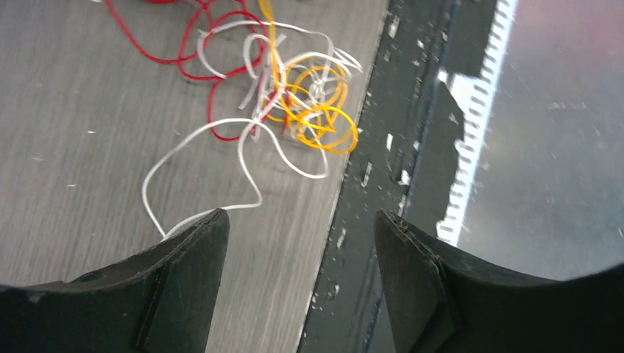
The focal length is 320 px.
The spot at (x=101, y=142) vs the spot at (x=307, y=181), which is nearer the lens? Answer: The spot at (x=101, y=142)
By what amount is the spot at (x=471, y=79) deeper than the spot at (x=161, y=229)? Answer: 7.8 cm
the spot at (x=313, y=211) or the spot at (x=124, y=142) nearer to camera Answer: The spot at (x=124, y=142)
